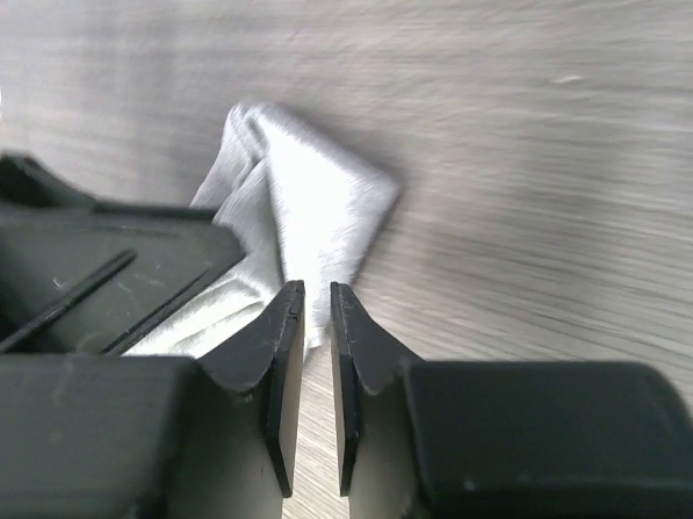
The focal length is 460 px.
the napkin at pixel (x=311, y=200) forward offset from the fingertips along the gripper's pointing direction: 2 in
